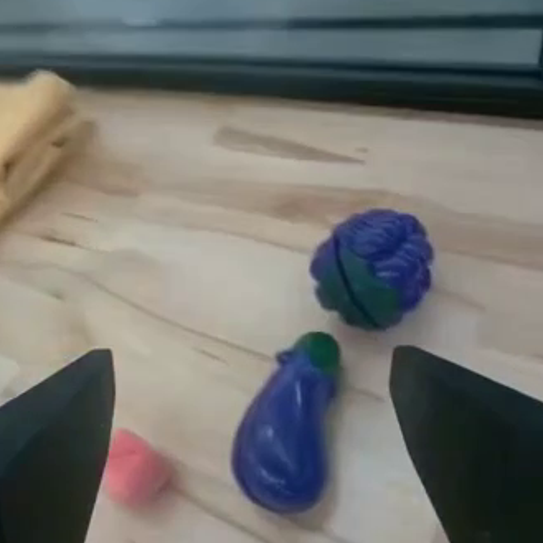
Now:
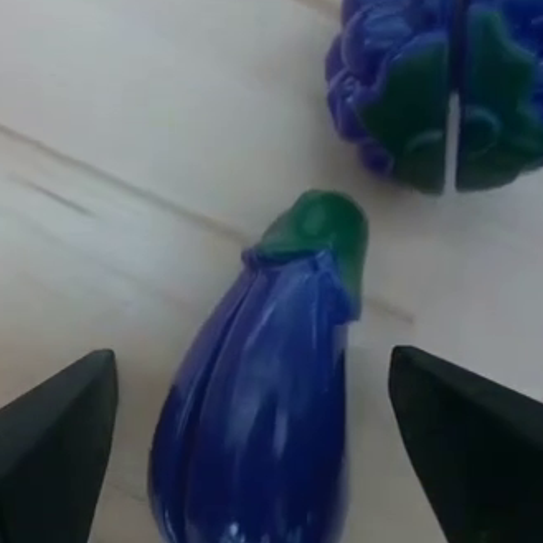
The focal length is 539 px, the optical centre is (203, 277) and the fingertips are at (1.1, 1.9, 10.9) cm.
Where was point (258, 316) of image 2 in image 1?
[274, 386]
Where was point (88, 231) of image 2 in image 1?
[220, 367]
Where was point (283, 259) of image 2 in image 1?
[288, 360]
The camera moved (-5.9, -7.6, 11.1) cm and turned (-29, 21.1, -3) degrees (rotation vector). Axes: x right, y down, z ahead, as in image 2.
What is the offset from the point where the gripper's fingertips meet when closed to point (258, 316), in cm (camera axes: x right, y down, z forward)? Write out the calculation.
Same point in image 1: (274, 386)
Lens distortion: small
Corrected for the turn = (274, 386) rotated by (29, -21.1, 3) degrees = (69, 101)
Parallax in y = 101 - 316 = -215 px
Pixels from centre = 101 - 277 = -176 px
Depth = (focal length * move down - pixels from centre * move ahead) / parallax = (539 * (-7.6) - (-176) * 11.1) / (-215) = (-4096.4 - (-1953.6)) / (-215) = -2142.8 / (-215) = 10.0 cm
Right of the camera = (x - centre x) * depth / focal length = (258 - 203) * 10.0 / 539 = 1.0 cm
Down from the camera = (y - centre y) * depth / focal length = (316 - 277) * 10.0 / 539 = 0.7 cm
Offset = (right, down, depth) - fingertips = (1.0, 0.7, 10.0) - (1.1, 1.9, 10.9) = (-0.1, -1.2, -0.9) cm
Between the fingers? maybe
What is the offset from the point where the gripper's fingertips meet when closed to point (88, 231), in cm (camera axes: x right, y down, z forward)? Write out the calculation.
Same point in image 1: (220, 367)
Lens distortion: small
Corrected for the turn = (220, 367) rotated by (29, -21.1, 3) degrees = (8, 74)
Parallax in y = 74 - 231 = -157 px
Pixels from centre = 74 - 277 = -203 px
Depth = (focal length * move down - pixels from centre * move ahead) / parallax = (539 * (-7.6) - (-203) * 11.1) / (-157) = (-4096.4 - (-2253.3)) / (-157) = -1843.1 / (-157) = 11.7 cm
Right of the camera = (x - centre x) * depth / focal length = (88 - 203) * 11.7 / 539 = -2.5 cm
Down from the camera = (y - centre y) * depth / focal length = (231 - 277) * 11.7 / 539 = -1.0 cm
Offset = (right, down, depth) - fingertips = (-2.5, -1.0, 11.7) - (1.1, 1.9, 10.9) = (-3.6, -2.9, 0.8) cm
Between the fingers? no
